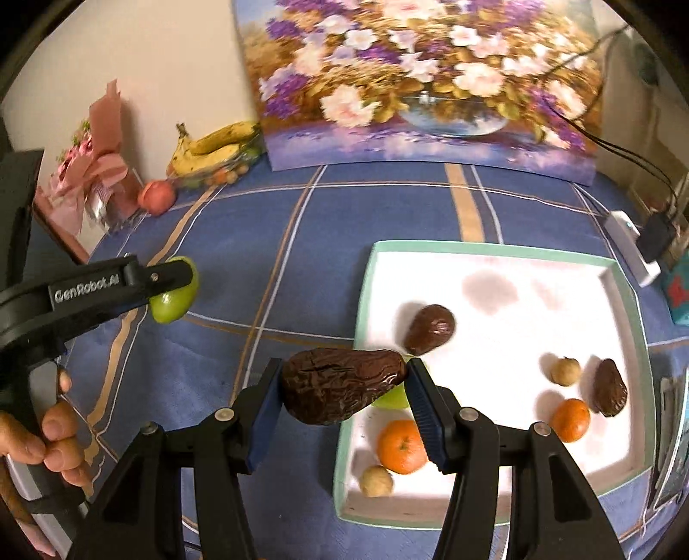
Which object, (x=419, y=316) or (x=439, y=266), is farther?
(x=439, y=266)

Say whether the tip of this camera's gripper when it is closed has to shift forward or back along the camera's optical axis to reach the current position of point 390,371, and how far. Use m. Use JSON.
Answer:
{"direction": "back", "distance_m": 0.024}

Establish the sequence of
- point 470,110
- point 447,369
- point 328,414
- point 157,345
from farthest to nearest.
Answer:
point 470,110 > point 157,345 > point 447,369 > point 328,414

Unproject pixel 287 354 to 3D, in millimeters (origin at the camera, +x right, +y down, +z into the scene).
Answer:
(-50, 52, 229)

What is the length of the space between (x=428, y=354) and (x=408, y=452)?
0.280 ft

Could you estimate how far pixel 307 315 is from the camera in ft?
0.813

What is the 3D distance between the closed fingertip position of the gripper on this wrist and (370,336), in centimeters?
9.4

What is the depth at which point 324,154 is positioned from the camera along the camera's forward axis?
38.6 centimetres

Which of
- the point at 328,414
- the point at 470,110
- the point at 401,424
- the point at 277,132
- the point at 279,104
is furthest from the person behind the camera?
the point at 277,132

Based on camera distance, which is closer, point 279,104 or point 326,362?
point 326,362

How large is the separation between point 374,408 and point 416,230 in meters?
0.190

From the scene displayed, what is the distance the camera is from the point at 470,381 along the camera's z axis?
18.5 centimetres

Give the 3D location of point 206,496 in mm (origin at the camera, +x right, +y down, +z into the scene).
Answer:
(-30, 45, 40)

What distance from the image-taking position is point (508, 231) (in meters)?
0.253

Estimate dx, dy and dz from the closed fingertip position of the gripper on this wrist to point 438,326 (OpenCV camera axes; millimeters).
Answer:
(69, -14, 57)

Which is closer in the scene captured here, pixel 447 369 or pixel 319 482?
pixel 319 482

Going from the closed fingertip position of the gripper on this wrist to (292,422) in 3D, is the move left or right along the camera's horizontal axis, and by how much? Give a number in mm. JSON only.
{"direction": "left", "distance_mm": 42}

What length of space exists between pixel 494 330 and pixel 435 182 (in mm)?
222

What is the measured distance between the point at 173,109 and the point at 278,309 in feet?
1.802

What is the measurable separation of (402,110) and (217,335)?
386mm

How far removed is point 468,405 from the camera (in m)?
0.175

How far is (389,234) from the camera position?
28.2 centimetres

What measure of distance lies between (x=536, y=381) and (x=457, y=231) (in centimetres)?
17.3

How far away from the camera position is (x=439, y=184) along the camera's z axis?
32.0 cm

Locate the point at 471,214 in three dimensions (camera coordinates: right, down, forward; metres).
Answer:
(0.150, -0.095, 0.274)

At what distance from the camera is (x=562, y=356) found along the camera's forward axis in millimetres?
172

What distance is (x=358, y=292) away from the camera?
251 millimetres
